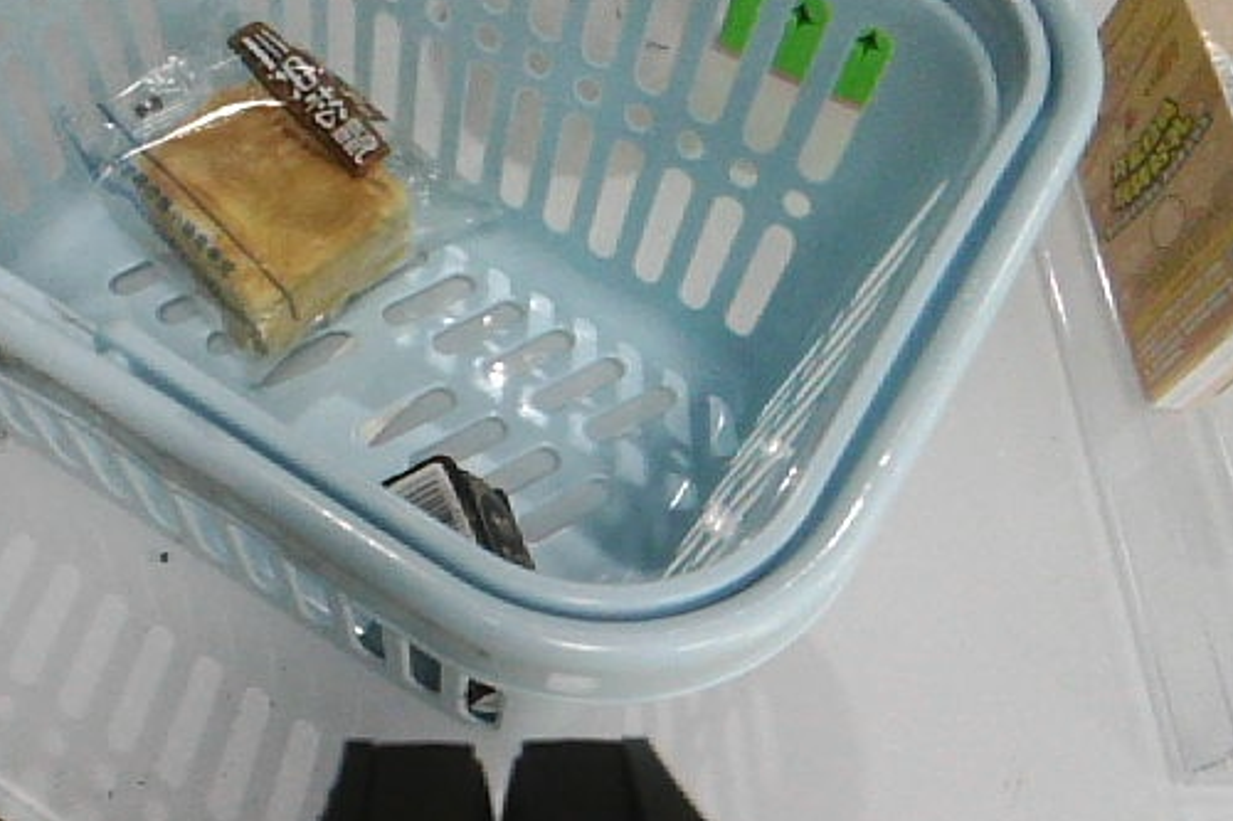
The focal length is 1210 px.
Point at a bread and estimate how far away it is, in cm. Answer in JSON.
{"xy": [277, 228], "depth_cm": 40.8}
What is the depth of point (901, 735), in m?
0.402
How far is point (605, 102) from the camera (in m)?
0.390
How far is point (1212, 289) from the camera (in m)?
0.423
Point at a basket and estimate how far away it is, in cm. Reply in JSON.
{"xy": [770, 163], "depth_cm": 37.0}
